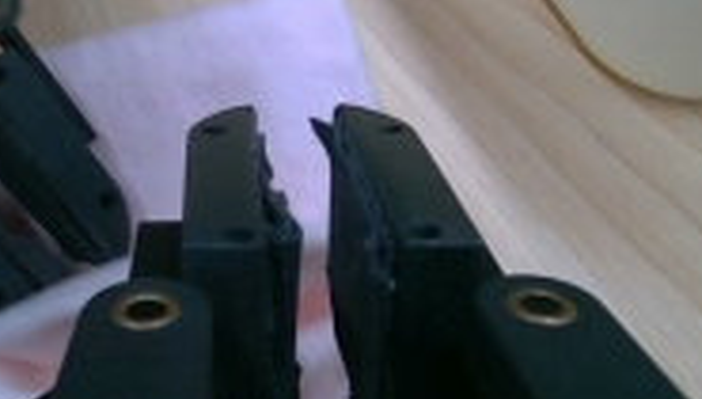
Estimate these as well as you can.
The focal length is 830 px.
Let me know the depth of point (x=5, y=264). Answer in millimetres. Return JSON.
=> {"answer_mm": 120}
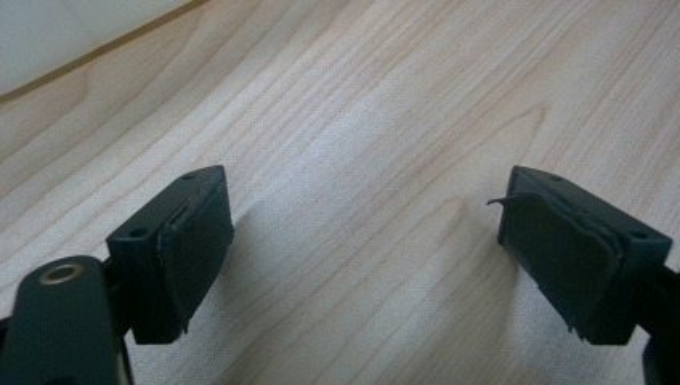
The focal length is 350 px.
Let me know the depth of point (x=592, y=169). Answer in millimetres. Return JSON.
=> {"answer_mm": 111}
